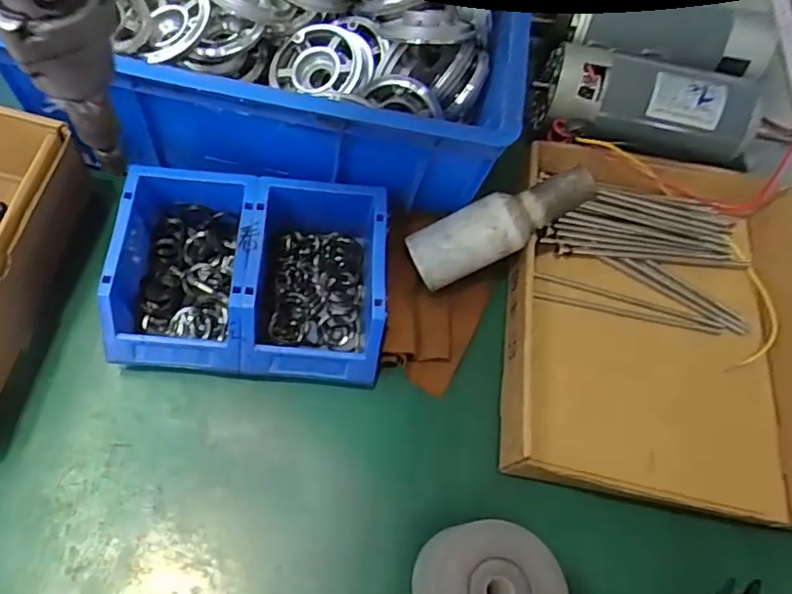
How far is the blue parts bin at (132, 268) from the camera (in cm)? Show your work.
Edges: (184, 170), (165, 368)
Real size ≈ 16.5 cm
Apparent size = √((184 - 165)² + (368 - 170)²) = 199 px
Focal length ≈ 600 px
Distance from the camera = focal length · real size / apparent size = 600 · 16.5 / 199 = 49.7 cm
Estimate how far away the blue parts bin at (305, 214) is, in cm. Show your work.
Edges: (314, 182), (314, 381)
Real size ≈ 16.7 cm
Apparent size = 381 - 182 = 199 px
Distance from the camera = focal length · real size / apparent size = 600 · 16.7 / 199 = 50.4 cm
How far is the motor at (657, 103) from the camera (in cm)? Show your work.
Edges: (531, 84), (756, 130)
Real size ≈ 21.0 cm
Apparent size = √((756 - 531)² + (130 - 84)²) = 230 px
Distance from the camera = focal length · real size / apparent size = 600 · 21.0 / 230 = 54.8 cm
